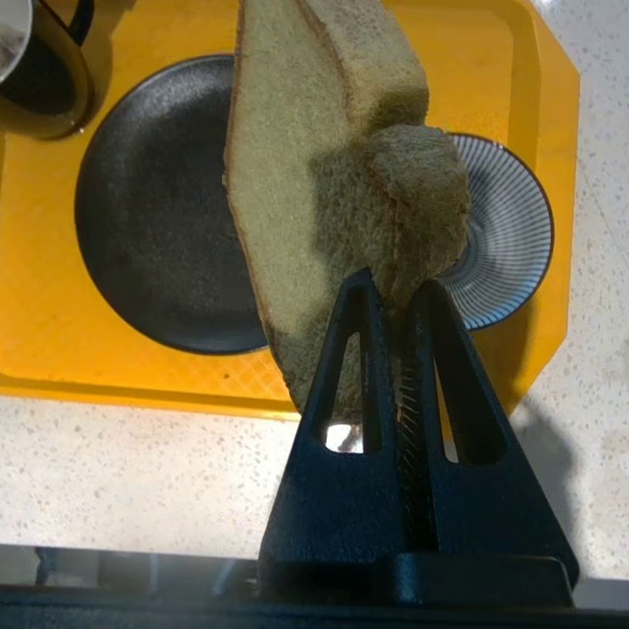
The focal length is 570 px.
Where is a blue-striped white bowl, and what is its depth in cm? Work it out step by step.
Pixel: (494, 276)
Edge pixels: (489, 325), (506, 148)
Span in the image = √((506 - 489)² + (325 - 148)²) = 178 px
Actual span ≈ 10.3 cm
Depth = focal length · actual span / span in the image = 570 · 10.3 / 178 = 33.0 cm
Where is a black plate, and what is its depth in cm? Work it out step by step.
Pixel: (156, 232)
Edge pixels: (147, 80), (178, 348)
Span in the image = √((178 - 147)² + (348 - 80)²) = 270 px
Actual span ≈ 18.4 cm
Depth = focal length · actual span / span in the image = 570 · 18.4 / 270 = 38.8 cm
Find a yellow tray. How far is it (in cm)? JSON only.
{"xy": [37, 339], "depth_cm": 39.8}
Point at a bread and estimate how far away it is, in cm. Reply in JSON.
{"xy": [343, 173], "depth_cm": 13.4}
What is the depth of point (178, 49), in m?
0.404
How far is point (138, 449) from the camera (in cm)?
39.1
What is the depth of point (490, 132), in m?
0.390
